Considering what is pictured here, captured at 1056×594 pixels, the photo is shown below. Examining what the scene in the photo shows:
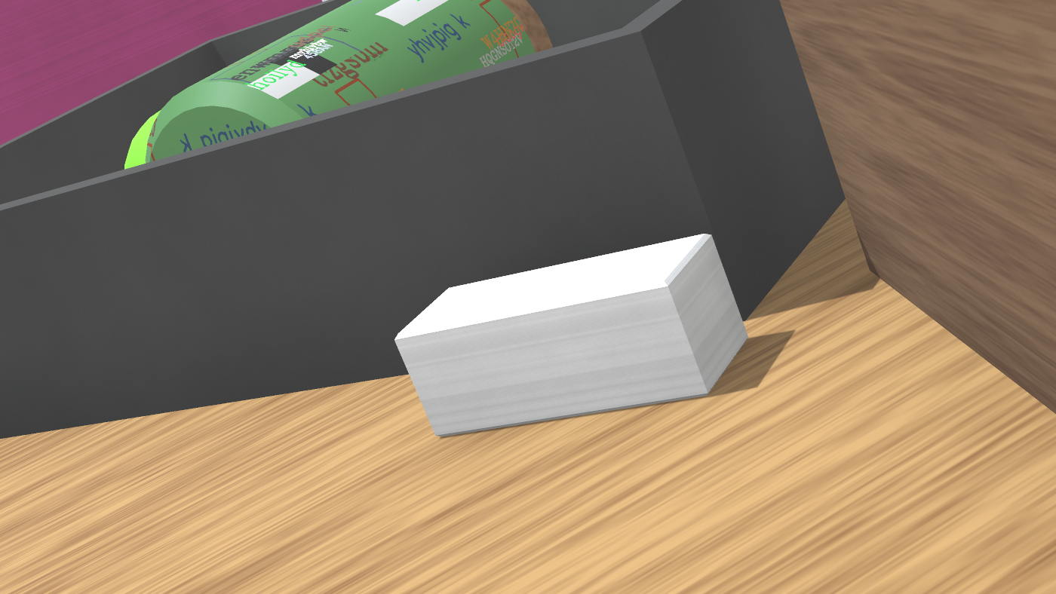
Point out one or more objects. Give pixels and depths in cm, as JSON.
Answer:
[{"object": "block", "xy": [575, 338], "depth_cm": 37.5}]

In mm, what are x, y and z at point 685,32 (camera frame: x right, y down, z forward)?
(38, -64, 399)

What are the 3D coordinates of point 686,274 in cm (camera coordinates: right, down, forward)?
(3.5, -0.5, 36.7)

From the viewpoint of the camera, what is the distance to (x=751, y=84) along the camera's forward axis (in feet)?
1.393

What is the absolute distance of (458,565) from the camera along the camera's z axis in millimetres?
334

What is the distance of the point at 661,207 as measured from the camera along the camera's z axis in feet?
1.310

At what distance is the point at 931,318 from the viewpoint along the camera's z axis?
14.22 inches

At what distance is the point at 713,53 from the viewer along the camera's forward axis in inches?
16.12

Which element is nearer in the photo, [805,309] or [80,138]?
[805,309]

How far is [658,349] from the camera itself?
36.6 centimetres

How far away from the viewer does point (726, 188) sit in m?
0.405

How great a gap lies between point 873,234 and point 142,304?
0.749ft

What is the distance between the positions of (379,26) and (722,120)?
192mm

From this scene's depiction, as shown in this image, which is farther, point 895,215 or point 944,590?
point 895,215

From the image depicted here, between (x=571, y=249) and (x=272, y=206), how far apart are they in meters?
0.092

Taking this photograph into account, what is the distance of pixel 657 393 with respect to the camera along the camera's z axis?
1.220ft

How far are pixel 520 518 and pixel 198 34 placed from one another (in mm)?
1879

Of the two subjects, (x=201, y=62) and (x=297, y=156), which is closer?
(x=297, y=156)
